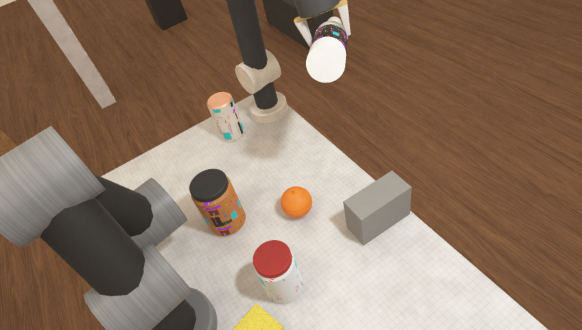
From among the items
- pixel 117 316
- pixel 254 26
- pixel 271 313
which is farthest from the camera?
pixel 254 26

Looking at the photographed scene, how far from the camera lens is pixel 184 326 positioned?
2.187 ft

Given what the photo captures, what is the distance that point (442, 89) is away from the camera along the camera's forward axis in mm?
1937

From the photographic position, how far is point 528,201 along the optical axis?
1448 millimetres

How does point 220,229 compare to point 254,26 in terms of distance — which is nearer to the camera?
point 220,229

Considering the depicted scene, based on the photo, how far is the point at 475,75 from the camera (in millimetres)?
1964

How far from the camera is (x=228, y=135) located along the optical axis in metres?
1.035

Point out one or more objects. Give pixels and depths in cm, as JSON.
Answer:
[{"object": "bottle", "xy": [328, 51], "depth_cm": 59.3}, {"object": "jar", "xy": [277, 271], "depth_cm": 65.1}, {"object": "box", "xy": [377, 207], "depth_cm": 72.6}, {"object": "can", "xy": [226, 116], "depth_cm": 98.9}]

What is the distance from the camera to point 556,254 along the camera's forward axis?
1.301m

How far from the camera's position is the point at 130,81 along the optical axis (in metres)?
2.524

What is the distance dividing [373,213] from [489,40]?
6.036 feet

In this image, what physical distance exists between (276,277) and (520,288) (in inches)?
38.54

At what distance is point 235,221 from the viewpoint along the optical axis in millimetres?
831

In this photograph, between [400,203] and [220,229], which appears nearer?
[400,203]

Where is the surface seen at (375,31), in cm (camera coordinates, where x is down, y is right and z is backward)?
(-80.5, 50.9, -239.0)

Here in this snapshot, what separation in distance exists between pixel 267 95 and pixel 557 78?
1557 millimetres

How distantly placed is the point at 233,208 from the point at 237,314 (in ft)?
0.667

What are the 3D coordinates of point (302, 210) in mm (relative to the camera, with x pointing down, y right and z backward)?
(94, 23, -816)
